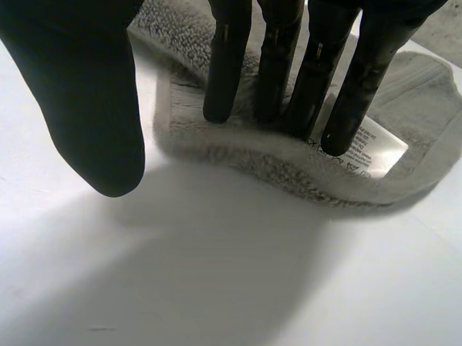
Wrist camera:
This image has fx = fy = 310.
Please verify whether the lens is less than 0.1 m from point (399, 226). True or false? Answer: false
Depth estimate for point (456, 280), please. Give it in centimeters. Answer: 26.8 cm
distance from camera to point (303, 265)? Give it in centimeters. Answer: 25.1 cm
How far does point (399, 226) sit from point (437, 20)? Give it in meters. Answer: 0.487 m
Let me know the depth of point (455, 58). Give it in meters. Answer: 0.564 m
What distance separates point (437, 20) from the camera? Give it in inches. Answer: 22.3 in
